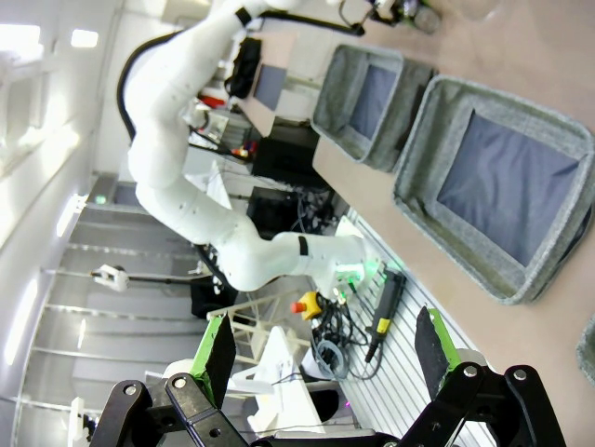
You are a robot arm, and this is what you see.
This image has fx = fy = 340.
**Question:** Depth reading at the spot at pixel (386,64) (centimeters)?
**Answer:** around 66.8cm

**Question:** Who is nearer to the camera, the spot at pixel (102,195) or the spot at pixel (566,234)?
**Answer:** the spot at pixel (566,234)

**Question:** which of the spot at pixel (51,177) and the spot at pixel (301,267) does the camera see from farther away
**Answer:** the spot at pixel (51,177)

